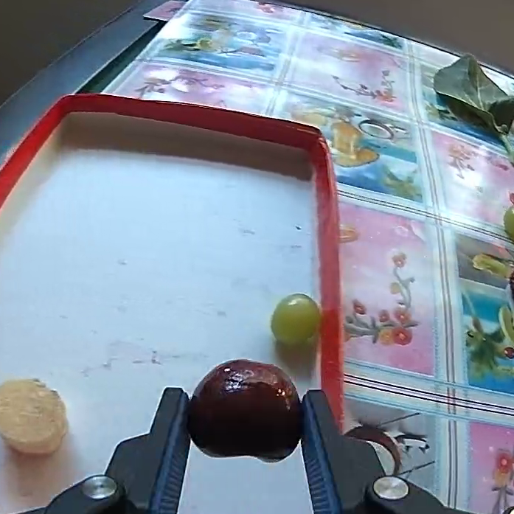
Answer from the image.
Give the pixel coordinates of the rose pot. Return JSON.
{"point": null}
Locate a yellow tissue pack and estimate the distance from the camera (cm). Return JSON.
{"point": null, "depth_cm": null}
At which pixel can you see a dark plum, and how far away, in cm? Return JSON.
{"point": [245, 410], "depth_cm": 11}
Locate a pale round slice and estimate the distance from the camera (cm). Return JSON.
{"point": [27, 417], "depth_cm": 16}
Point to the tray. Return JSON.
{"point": [328, 200]}
